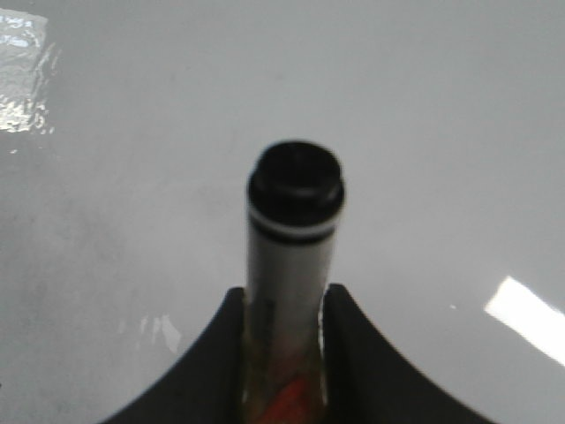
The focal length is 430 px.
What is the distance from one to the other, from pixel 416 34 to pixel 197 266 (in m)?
0.173

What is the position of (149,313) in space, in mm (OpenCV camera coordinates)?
(-62, 50, 197)

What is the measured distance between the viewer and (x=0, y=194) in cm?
25.9

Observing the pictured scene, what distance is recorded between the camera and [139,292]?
20.4 centimetres

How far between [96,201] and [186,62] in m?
0.105

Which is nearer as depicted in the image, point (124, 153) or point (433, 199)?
point (433, 199)

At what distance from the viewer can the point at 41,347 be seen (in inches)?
7.91

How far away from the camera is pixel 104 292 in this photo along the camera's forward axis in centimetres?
20.8

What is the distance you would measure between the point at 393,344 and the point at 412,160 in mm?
86

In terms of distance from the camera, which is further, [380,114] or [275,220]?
[380,114]

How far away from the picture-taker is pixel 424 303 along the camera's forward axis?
6.92 inches

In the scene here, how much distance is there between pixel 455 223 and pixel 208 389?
0.150 meters

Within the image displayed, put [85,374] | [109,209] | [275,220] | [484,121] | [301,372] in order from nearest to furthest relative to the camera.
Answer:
[275,220]
[301,372]
[85,374]
[484,121]
[109,209]

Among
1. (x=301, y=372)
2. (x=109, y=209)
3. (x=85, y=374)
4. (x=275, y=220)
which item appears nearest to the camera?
(x=275, y=220)

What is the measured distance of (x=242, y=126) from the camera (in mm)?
239

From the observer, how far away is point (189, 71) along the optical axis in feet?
0.892

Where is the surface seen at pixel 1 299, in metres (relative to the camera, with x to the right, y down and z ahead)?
(-0.143, 0.049, 0.219)

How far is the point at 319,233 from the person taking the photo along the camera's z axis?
0.078 m

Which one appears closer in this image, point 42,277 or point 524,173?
point 524,173

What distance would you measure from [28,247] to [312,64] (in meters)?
0.185

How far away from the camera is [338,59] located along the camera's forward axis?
24.4cm

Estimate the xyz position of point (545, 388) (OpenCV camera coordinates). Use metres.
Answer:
(0.094, 0.067, 0.158)

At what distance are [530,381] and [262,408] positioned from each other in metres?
0.115
